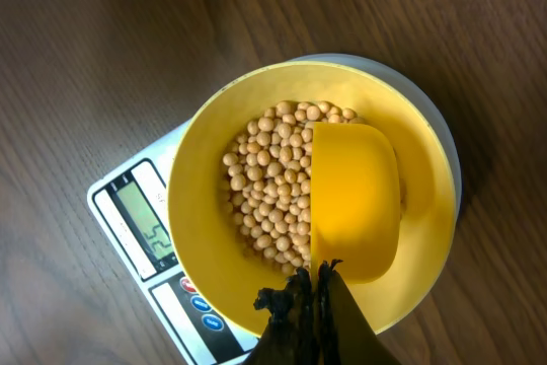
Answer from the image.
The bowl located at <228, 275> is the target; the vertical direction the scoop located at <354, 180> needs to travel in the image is down.
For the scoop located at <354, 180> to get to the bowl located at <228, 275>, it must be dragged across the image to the left.
